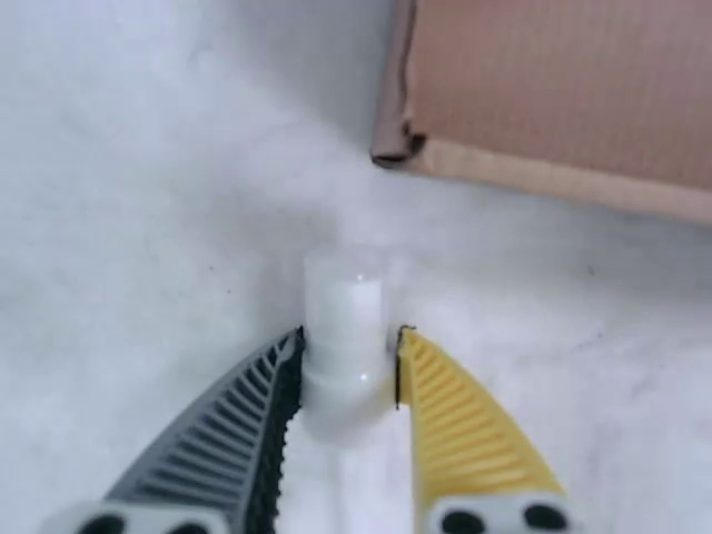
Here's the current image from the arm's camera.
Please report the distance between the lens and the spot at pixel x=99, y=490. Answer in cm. 14.7 cm from the camera.
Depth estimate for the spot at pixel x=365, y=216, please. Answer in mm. I'd say 137 mm.
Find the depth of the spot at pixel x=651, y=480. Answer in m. Maybe 0.147 m.
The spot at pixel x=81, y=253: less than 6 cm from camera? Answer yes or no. No
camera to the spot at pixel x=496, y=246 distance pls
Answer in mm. The spot at pixel x=496, y=246 sits about 139 mm away.
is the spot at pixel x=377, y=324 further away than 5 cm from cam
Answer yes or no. Yes
